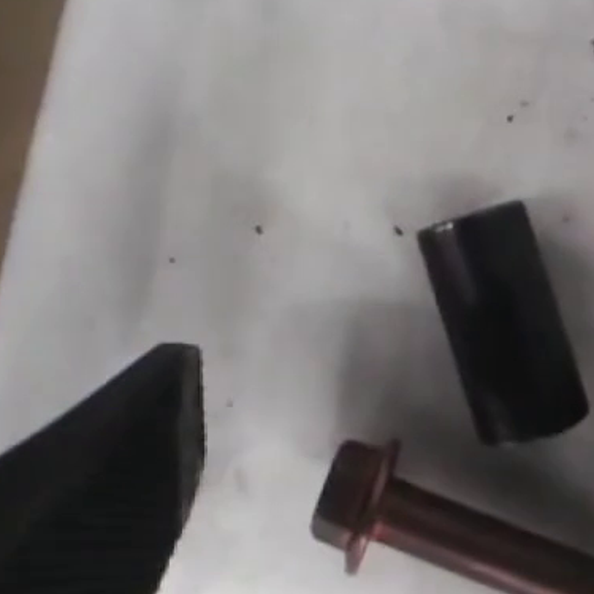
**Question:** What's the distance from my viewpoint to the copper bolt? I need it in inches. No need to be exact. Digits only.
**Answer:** 5

